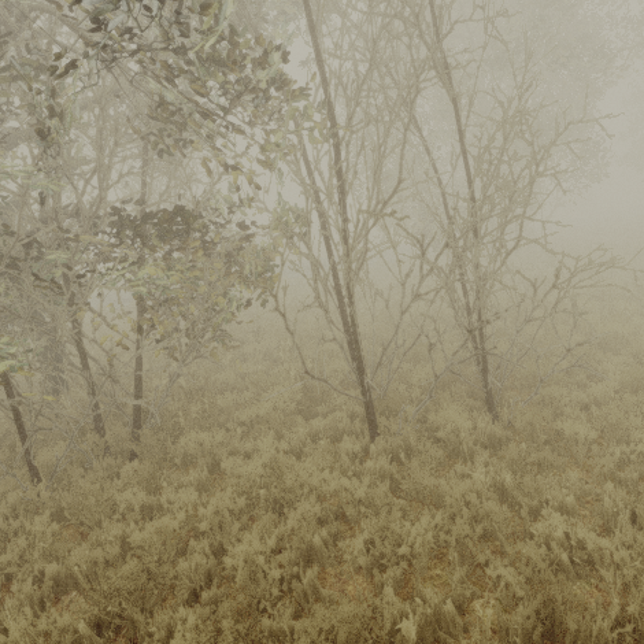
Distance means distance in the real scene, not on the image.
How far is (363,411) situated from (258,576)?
11.7 ft

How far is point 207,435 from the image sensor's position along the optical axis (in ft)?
22.7

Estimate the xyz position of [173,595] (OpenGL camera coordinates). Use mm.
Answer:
(-1517, -2789, -4977)

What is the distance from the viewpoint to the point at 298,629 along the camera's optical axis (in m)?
4.09

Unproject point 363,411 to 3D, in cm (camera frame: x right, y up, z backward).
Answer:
(74, -151, -774)

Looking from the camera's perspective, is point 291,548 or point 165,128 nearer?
point 291,548

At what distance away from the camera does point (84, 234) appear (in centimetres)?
680

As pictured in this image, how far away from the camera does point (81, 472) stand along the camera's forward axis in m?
7.02

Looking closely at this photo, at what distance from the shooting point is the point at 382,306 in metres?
14.6

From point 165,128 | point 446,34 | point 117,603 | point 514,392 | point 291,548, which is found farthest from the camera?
point 514,392

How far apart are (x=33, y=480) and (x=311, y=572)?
172 inches

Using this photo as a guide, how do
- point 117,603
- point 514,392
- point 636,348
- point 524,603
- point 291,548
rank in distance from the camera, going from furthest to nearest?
point 636,348 > point 514,392 > point 291,548 > point 117,603 > point 524,603

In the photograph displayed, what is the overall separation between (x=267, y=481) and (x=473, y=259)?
381 centimetres

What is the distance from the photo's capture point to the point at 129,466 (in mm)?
6912

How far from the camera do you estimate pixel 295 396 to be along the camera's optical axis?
8.16 meters

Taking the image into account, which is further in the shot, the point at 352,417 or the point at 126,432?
the point at 126,432

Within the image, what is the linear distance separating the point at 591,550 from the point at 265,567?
3081 millimetres

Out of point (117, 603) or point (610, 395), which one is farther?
point (610, 395)

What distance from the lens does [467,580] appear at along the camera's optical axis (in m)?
4.52

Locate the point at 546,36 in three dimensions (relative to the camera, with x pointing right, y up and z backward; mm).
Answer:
(6757, 8609, -11986)

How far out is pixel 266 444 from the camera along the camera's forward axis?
6.72 meters

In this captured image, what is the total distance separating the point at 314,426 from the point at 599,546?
4213 mm

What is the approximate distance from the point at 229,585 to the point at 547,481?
3633mm
